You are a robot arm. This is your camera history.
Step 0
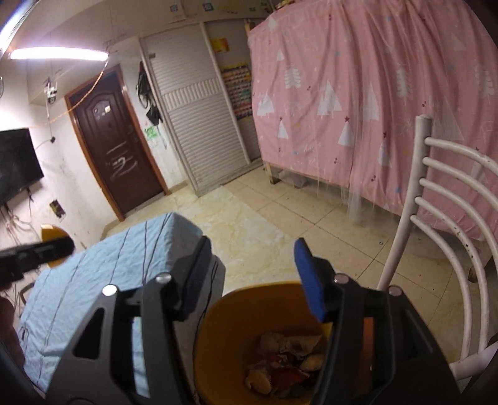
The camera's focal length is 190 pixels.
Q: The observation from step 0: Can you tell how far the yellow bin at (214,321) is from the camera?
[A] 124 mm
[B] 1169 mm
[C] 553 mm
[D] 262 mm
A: [D] 262 mm
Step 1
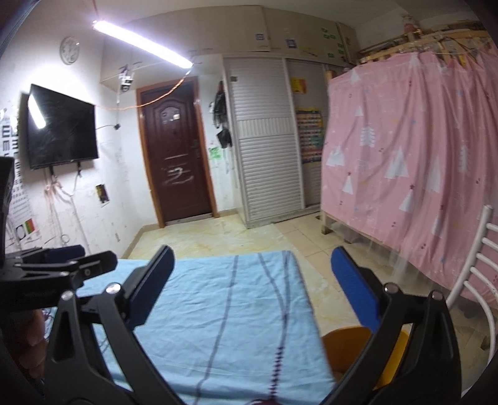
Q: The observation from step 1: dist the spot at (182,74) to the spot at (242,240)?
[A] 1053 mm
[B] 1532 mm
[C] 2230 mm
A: [C] 2230 mm
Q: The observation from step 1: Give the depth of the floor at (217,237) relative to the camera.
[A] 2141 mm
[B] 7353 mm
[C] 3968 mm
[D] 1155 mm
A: [A] 2141 mm
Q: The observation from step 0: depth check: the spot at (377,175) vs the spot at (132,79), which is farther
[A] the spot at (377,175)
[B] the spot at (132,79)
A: [B] the spot at (132,79)
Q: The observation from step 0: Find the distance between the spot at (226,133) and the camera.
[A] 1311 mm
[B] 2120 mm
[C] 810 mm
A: [B] 2120 mm
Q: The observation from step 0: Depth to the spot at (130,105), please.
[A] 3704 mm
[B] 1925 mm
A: [B] 1925 mm
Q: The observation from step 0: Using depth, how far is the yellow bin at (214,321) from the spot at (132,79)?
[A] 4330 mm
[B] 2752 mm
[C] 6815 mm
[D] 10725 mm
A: [B] 2752 mm
